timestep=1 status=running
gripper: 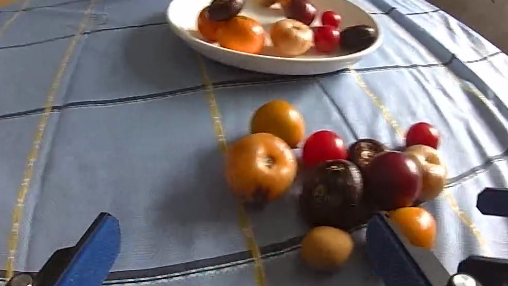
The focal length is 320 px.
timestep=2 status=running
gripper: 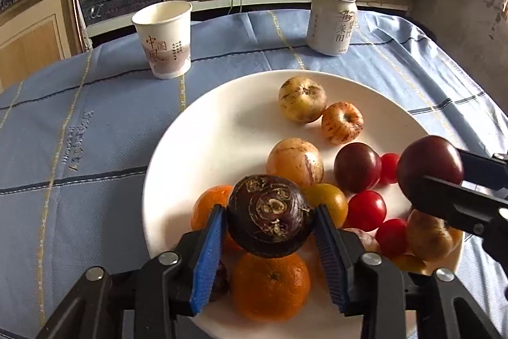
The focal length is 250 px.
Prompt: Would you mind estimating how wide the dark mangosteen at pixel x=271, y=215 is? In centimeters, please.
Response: The width of the dark mangosteen at pixel x=271, y=215 is 3.9 cm.

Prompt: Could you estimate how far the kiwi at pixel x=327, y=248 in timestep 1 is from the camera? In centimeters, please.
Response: Seen from the camera, the kiwi at pixel x=327, y=248 in timestep 1 lies at a depth of 15.4 cm.

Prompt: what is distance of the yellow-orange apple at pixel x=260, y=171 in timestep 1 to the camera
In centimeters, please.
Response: The camera is separated from the yellow-orange apple at pixel x=260, y=171 in timestep 1 by 18.2 cm.

